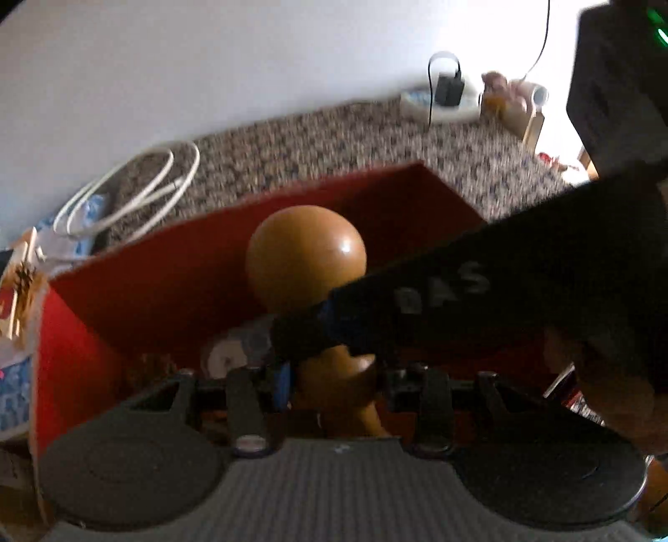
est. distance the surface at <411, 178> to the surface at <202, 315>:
195 millimeters
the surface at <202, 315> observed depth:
230 millimeters
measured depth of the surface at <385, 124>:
522 millimeters
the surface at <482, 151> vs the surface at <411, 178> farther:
The surface at <482, 151>
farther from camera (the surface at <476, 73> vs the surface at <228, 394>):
The surface at <476, 73>
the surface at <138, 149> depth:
455 millimeters
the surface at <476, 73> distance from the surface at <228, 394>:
864 millimeters
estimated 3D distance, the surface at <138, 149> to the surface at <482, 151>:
636 millimeters
